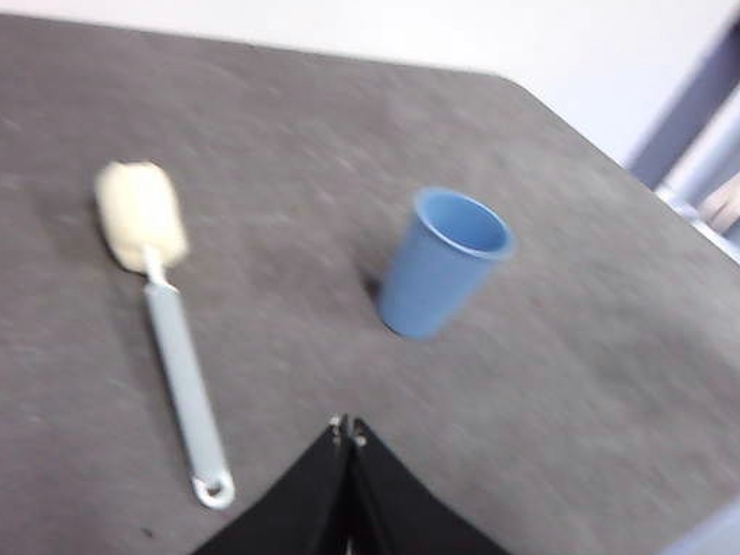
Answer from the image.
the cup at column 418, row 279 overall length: 12.5 cm
